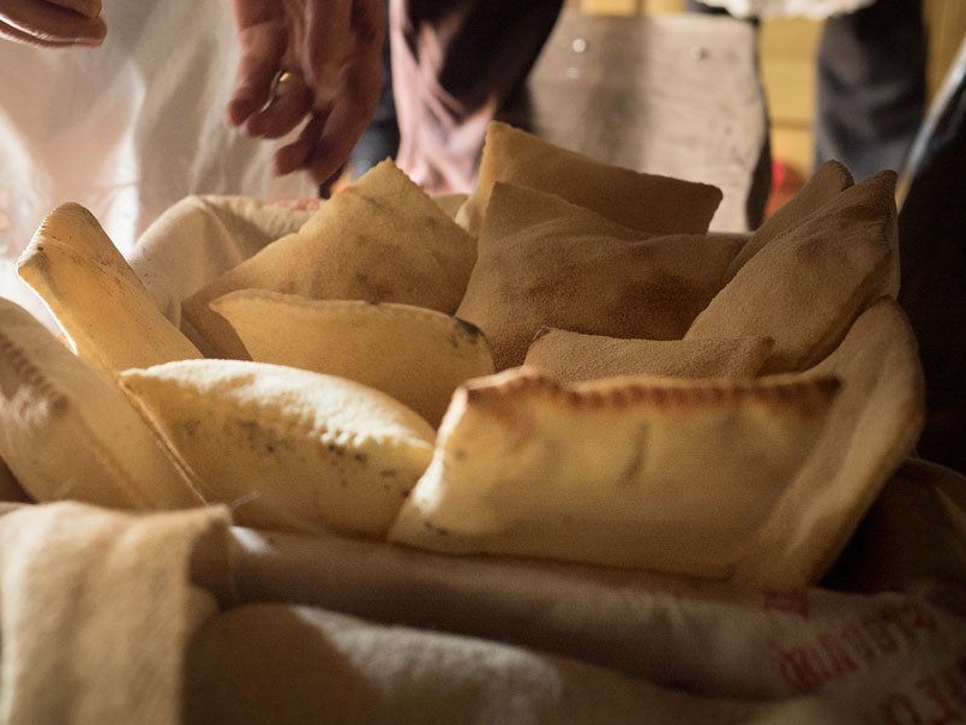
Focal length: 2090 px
Input: What's the real length of the baked flatbread at 615,469, longest dimension?
Output: That's around 17.7 cm.
Input: Checking: how far is the stack of flatbread at 481,371 from the baked flatbread at 615,469?
Output: Best guess: 12.7 cm.
